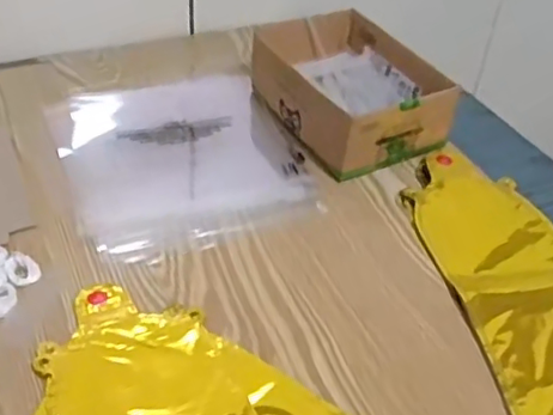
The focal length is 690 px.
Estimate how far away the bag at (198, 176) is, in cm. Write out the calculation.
Edge pixels: (74, 213), (302, 152)
Physical span: about 21.5 cm
Apparent span = sqrt((302 - 74)^2 + (213 - 152)^2) = 236 px
Distance = focal length * physical span / apparent span = 690 * 21.5 / 236 = 62.9 cm
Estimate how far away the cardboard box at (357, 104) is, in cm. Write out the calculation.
Edge pixels: (255, 88), (461, 90)
Physical span: about 20.1 cm
Apparent span = sqrt((461 - 255)^2 + (90 - 88)^2) = 206 px
Distance = focal length * physical span / apparent span = 690 * 20.1 / 206 = 67.3 cm
